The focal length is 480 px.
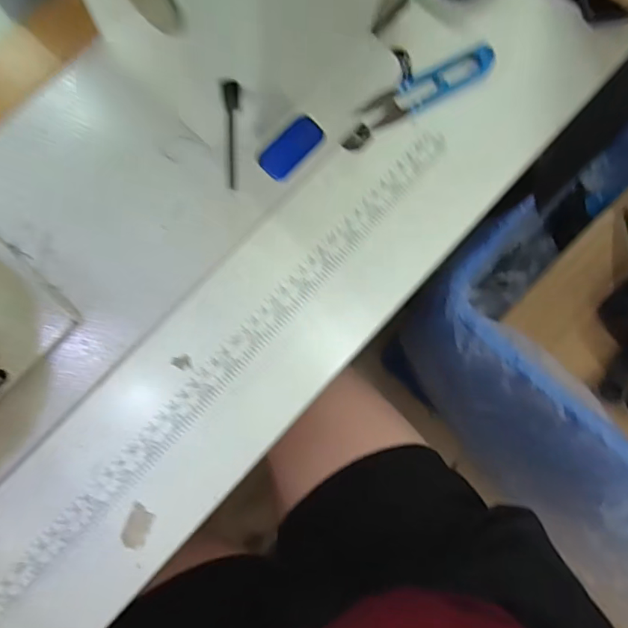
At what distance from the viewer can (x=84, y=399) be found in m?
0.332

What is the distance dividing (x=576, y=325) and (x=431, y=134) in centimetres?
49.1

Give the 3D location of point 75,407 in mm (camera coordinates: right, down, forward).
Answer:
(-165, 65, 332)

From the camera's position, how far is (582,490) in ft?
1.697

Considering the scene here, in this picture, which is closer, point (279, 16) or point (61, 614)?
point (61, 614)

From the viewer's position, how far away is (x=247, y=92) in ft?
1.148

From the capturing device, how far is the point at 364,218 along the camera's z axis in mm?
354

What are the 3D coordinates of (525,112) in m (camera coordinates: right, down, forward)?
(0.158, -0.150, 0.359)

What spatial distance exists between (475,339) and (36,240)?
410 millimetres

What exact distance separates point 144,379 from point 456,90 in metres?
0.315

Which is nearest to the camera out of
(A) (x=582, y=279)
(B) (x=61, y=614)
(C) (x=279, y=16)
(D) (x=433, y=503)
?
(B) (x=61, y=614)

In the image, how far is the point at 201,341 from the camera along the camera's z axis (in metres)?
0.339

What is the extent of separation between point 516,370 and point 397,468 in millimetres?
160

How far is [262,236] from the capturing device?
0.354 m

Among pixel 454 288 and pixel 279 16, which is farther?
pixel 454 288

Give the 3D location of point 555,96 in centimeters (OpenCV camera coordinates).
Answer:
(18.1, -16.3, 36.0)

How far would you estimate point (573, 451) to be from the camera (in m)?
0.506

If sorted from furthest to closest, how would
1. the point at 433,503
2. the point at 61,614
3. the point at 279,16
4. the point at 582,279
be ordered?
1. the point at 582,279
2. the point at 433,503
3. the point at 279,16
4. the point at 61,614

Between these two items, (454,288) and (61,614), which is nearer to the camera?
(61,614)

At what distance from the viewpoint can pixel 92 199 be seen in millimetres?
346

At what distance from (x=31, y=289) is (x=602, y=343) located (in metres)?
0.758

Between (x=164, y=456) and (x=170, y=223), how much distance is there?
0.164 meters

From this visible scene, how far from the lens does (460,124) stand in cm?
36.4
